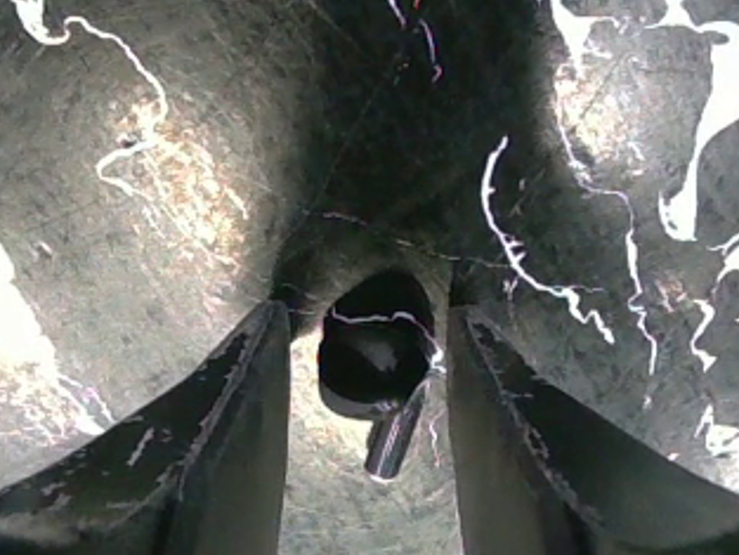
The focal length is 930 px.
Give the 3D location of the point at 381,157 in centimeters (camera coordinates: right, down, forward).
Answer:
(0.2, -1.8, 13.9)

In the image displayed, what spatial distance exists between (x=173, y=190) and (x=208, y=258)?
0.042ft

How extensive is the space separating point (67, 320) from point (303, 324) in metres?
0.040

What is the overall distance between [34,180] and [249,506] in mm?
67

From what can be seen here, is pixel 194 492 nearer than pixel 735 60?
Yes

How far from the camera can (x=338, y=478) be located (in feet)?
0.553

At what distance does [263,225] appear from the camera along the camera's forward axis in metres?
0.145

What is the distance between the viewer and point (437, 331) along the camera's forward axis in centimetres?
15.3

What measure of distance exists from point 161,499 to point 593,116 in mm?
86

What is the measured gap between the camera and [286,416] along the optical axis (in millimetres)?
146

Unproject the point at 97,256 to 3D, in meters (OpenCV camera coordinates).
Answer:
(-0.044, -0.004, 0.149)

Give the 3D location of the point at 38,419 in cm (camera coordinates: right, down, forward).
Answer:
(-5.8, 2.5, 16.5)

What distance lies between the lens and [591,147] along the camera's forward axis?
13.7cm

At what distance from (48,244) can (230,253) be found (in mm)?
29

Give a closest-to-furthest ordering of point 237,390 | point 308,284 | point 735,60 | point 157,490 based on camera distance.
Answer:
point 157,490
point 237,390
point 735,60
point 308,284

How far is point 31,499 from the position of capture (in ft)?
0.258

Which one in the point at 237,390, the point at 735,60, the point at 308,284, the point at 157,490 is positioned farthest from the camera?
the point at 308,284

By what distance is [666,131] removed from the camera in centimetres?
13.5

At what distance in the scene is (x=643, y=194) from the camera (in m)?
0.140

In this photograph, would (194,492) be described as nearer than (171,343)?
Yes

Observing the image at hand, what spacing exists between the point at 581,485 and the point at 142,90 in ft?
0.290

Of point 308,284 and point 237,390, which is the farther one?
point 308,284

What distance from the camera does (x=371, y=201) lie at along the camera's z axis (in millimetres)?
143
